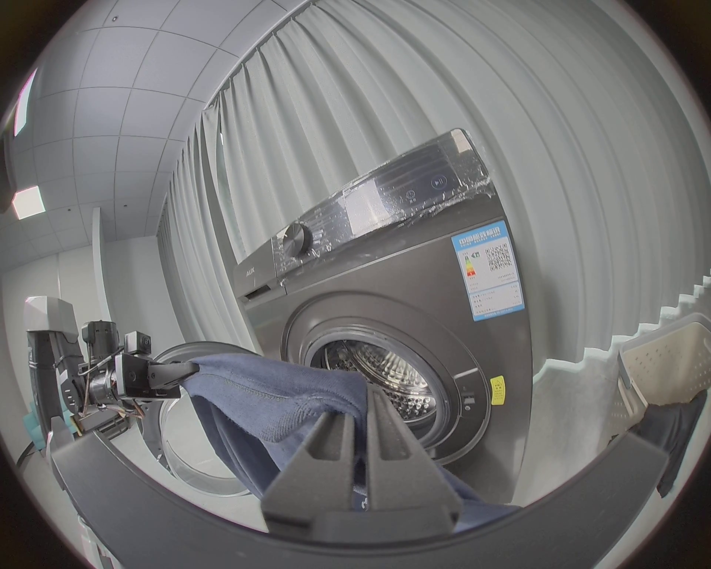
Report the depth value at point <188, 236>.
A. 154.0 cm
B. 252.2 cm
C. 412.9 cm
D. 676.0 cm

A

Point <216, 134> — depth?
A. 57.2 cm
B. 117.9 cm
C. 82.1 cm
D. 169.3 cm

B

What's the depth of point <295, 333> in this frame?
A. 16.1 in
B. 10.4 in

A

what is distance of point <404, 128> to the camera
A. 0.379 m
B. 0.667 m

B

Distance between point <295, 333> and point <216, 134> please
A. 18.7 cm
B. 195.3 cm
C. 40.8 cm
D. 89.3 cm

B

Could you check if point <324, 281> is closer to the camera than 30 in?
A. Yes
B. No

A

